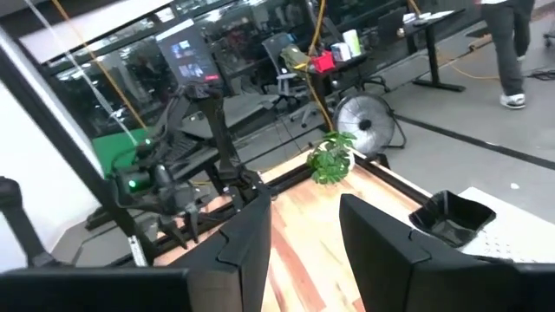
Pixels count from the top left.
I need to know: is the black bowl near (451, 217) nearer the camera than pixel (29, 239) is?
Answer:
yes
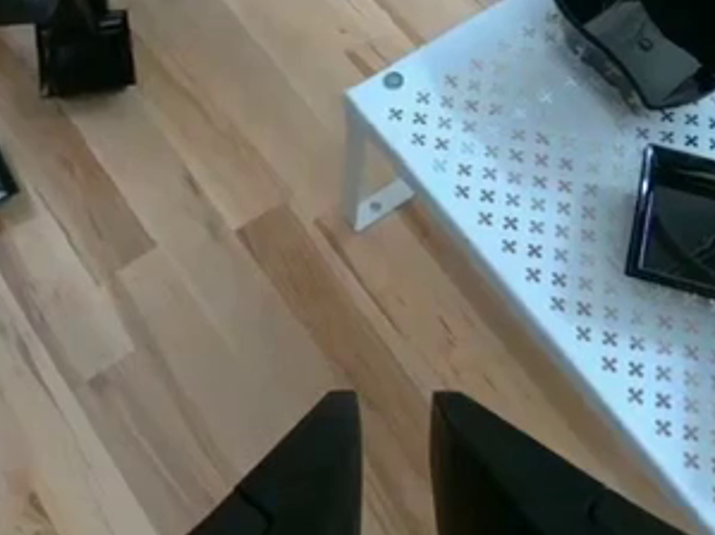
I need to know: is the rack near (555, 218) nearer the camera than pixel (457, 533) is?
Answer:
no
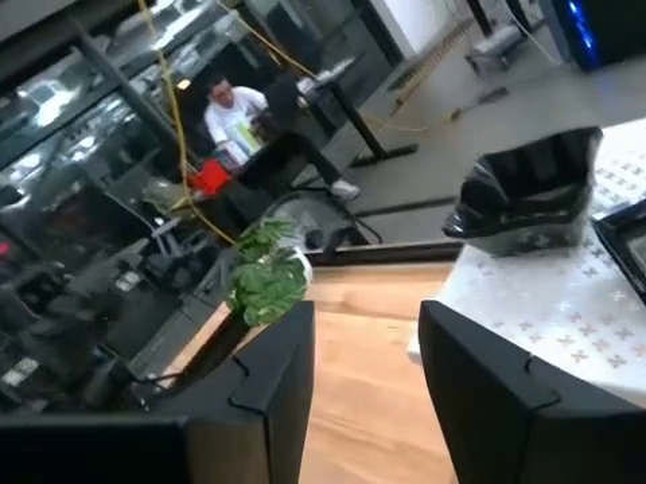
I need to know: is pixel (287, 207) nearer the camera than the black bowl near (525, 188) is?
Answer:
no
